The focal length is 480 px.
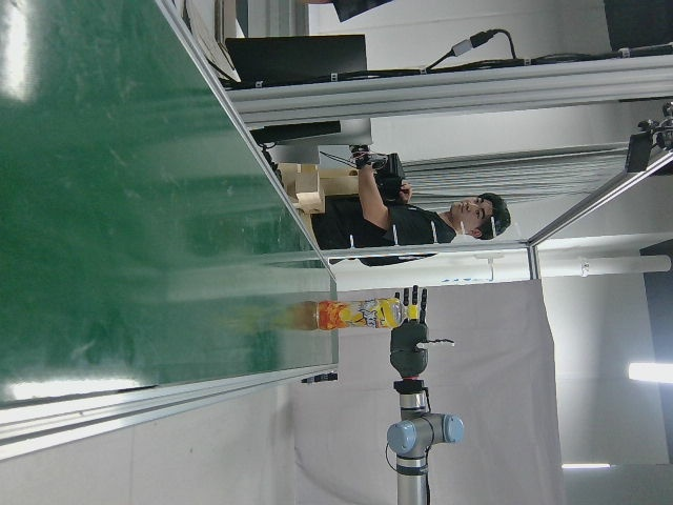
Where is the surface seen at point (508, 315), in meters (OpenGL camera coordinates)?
(0.635, -0.233, -1.809)

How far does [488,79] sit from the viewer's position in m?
0.720

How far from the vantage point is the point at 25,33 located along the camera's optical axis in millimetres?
192

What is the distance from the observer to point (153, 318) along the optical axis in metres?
0.285

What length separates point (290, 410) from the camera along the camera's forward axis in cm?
179.6

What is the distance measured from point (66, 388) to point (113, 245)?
0.236 feet

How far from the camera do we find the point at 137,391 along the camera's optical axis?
0.255 m

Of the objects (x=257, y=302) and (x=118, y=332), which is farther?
(x=257, y=302)

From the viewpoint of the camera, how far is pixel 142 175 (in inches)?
11.00

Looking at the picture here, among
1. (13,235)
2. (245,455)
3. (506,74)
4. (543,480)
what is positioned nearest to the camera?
(13,235)

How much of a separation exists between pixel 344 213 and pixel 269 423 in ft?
3.693

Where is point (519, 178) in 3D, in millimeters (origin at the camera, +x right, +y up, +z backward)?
(1138, 465, -3036)

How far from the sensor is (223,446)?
1.033m

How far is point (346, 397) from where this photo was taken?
1.840m

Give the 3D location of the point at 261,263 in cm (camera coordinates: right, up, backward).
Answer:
(-9.5, -1.4, -60.1)

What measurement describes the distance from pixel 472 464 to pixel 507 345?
439mm

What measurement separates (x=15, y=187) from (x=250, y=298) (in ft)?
1.140

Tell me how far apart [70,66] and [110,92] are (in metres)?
0.031

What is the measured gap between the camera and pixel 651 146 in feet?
3.051

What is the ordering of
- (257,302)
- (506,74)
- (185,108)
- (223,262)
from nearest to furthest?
1. (185,108)
2. (223,262)
3. (257,302)
4. (506,74)

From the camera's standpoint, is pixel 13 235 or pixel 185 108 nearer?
pixel 13 235

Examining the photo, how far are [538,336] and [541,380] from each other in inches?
6.19

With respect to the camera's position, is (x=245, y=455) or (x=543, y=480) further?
(x=543, y=480)
